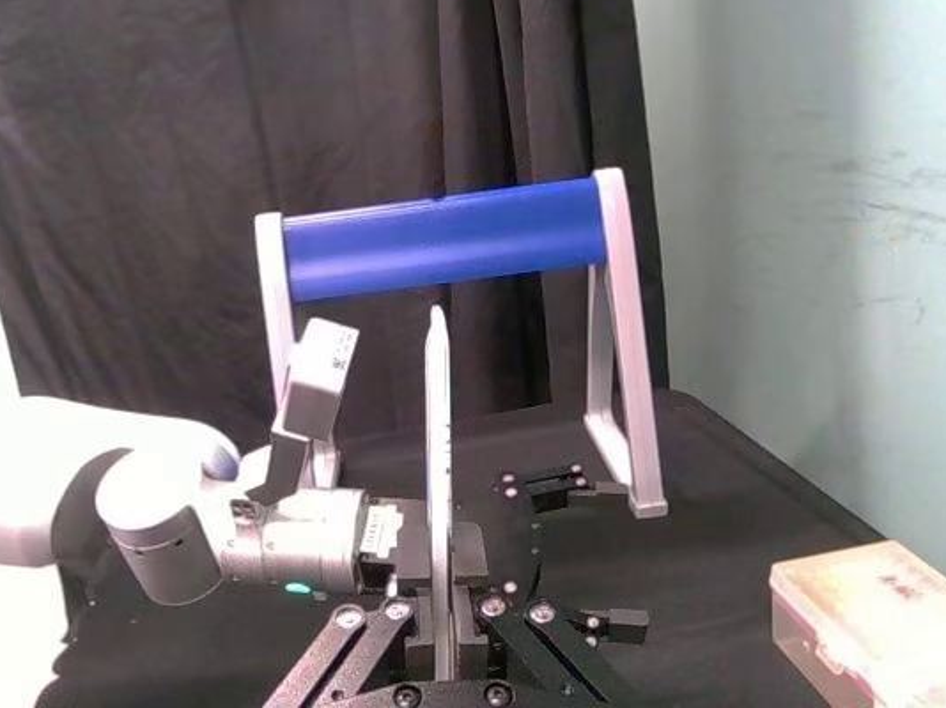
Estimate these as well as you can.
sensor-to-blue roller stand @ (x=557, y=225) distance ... 564 mm
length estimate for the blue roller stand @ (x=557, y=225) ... 255 mm
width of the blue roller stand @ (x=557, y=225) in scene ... 68 mm
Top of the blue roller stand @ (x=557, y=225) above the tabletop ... 267 mm
